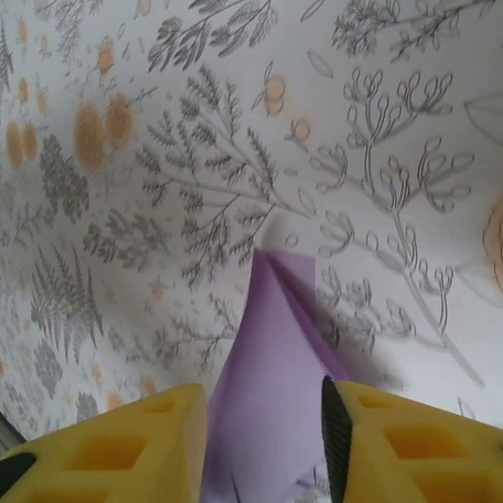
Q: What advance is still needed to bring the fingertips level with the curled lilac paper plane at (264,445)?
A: 0.062 meters
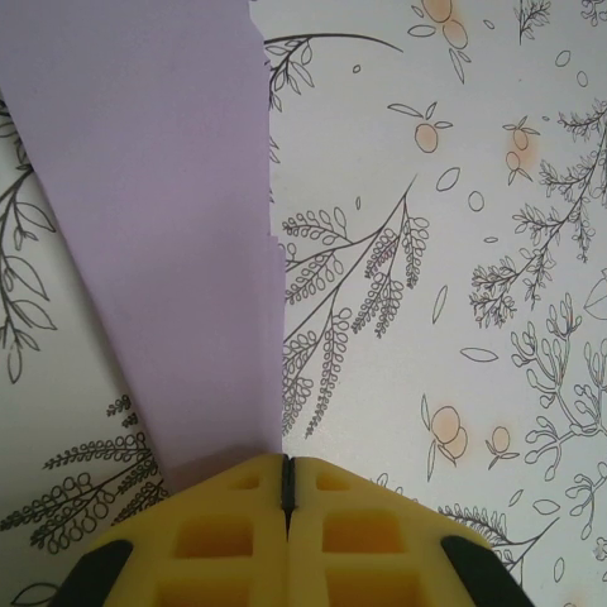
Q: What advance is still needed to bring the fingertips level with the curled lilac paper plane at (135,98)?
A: 0.021 meters
